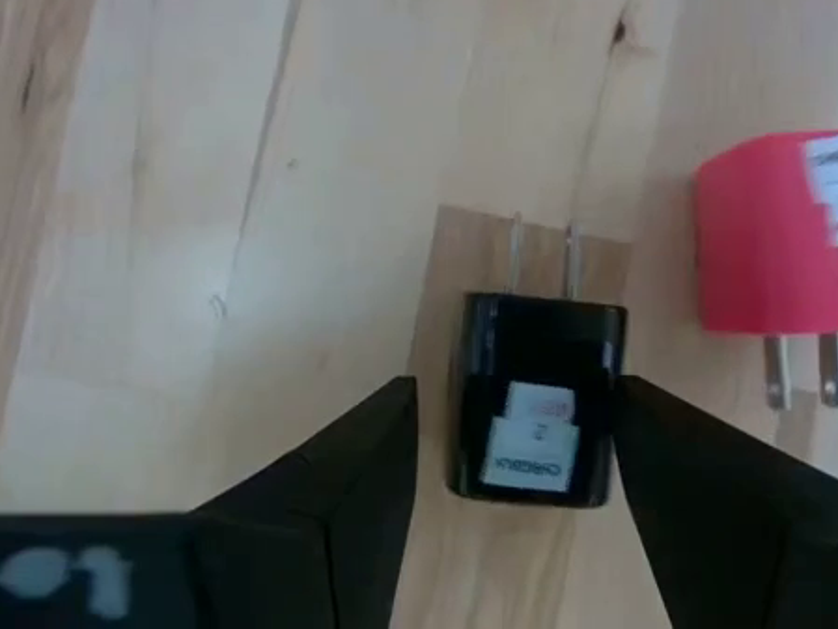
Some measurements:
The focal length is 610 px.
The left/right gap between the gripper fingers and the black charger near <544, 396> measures 0.4 centimeters right.
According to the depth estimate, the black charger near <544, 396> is 11.3 centimeters from the camera.
